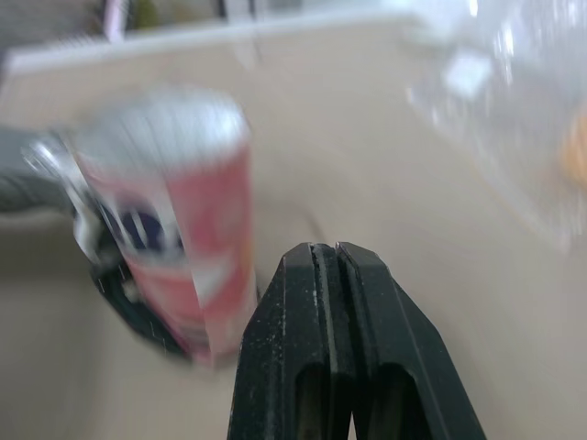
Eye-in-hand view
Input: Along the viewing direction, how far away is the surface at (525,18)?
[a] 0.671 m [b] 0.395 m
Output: [b]
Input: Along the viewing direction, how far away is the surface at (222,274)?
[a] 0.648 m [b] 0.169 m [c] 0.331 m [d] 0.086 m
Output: [b]
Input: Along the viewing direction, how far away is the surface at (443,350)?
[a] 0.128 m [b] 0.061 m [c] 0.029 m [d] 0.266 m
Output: [b]
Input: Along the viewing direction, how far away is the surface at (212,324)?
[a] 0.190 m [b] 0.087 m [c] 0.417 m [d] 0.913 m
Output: [a]
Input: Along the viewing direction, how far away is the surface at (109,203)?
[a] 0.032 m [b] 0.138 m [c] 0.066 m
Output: [b]
